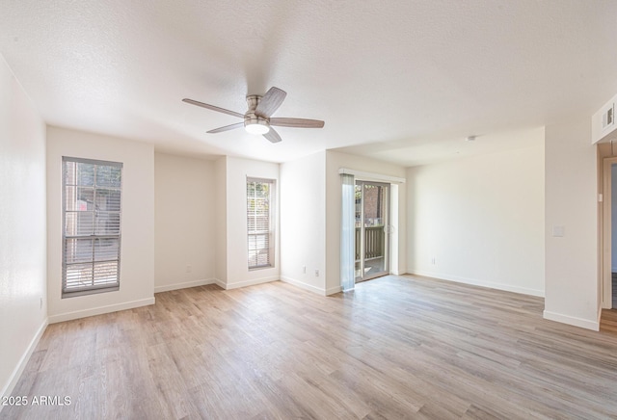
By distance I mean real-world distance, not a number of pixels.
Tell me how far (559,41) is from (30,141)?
4.57 m

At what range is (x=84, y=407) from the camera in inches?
77.0

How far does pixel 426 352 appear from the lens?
2709 mm

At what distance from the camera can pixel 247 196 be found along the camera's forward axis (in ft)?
17.5

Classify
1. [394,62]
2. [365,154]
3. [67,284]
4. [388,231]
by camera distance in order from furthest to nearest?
[388,231] > [365,154] > [67,284] > [394,62]

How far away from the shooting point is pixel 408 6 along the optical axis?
1420 millimetres

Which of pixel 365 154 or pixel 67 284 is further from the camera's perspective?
pixel 365 154

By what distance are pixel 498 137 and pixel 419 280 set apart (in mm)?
3093

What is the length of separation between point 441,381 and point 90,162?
16.3 ft

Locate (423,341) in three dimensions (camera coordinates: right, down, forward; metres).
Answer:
(1.28, 1.46, 2.93)

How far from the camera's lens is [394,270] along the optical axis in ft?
20.1

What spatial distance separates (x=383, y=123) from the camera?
327 cm

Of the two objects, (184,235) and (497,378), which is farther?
(184,235)

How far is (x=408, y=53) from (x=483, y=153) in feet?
13.3

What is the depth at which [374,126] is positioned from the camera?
3373mm

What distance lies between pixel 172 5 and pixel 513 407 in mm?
3406

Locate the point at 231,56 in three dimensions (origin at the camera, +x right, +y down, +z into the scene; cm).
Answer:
(-54, -108, 186)

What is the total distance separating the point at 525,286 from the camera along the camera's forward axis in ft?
15.0

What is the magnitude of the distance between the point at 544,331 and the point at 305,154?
13.7 feet

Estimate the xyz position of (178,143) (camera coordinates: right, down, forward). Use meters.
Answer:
(-2.02, -1.05, 4.14)

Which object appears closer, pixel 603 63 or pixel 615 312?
pixel 603 63

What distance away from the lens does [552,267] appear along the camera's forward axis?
337 centimetres

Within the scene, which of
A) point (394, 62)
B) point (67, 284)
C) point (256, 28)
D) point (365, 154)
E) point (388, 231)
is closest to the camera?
point (256, 28)
